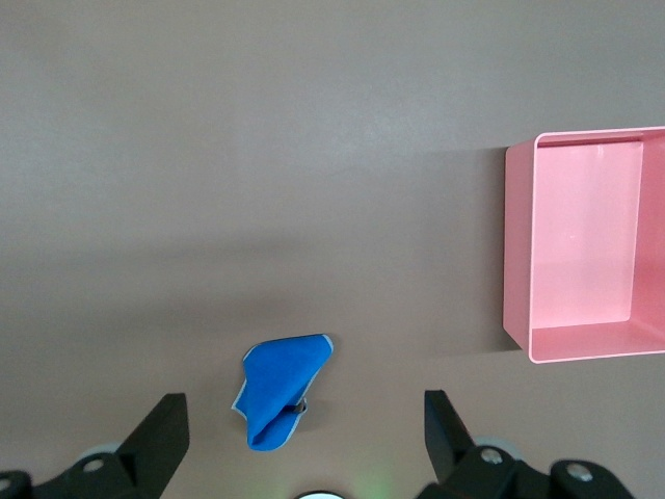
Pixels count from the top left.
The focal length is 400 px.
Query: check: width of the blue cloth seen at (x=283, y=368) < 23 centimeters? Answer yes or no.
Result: yes
